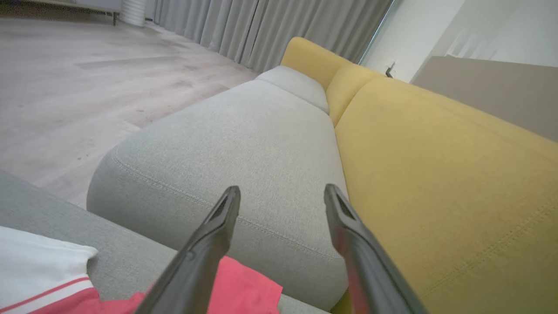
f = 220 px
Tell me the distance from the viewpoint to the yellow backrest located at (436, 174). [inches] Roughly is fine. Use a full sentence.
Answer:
From the viewpoint of this photo, the yellow backrest located at (436, 174) is 16 inches away.
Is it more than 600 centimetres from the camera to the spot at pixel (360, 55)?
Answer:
no
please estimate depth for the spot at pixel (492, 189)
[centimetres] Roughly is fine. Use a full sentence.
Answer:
Along the camera's viewing axis, the spot at pixel (492, 189) is 31 centimetres out.
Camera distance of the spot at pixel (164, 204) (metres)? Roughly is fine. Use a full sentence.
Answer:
The camera sees the spot at pixel (164, 204) at a depth of 0.37 metres.
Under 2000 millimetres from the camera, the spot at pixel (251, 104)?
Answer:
yes
